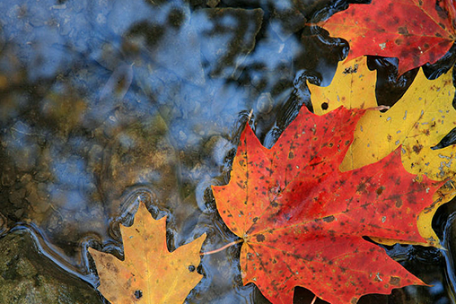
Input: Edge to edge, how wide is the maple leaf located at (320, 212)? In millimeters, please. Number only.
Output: 114
